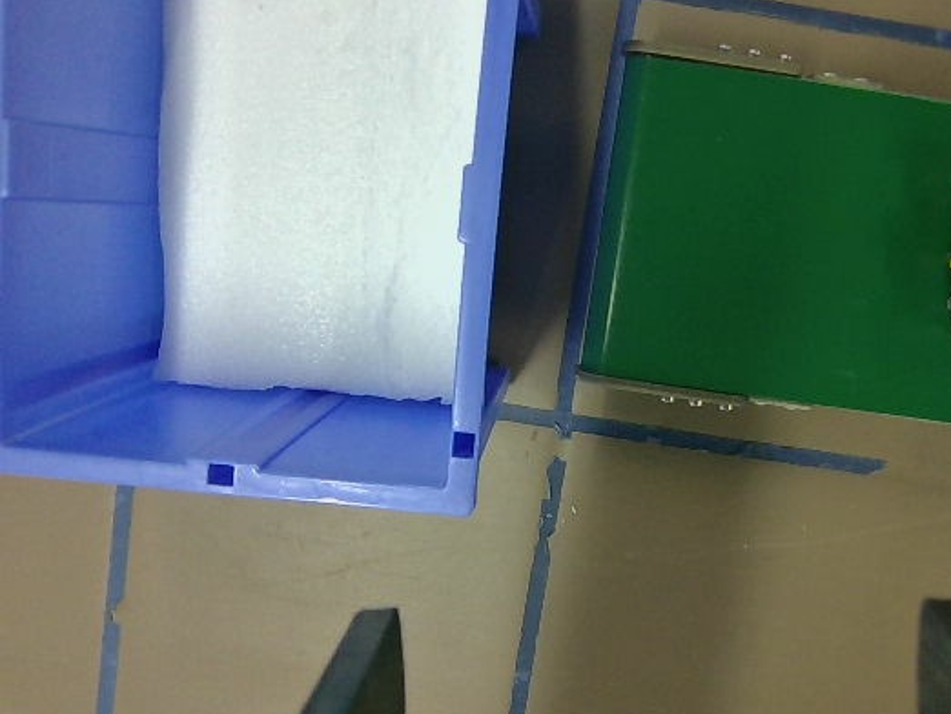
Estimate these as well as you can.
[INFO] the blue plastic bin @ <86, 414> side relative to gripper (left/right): left
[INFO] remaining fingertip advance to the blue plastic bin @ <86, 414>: 220 mm
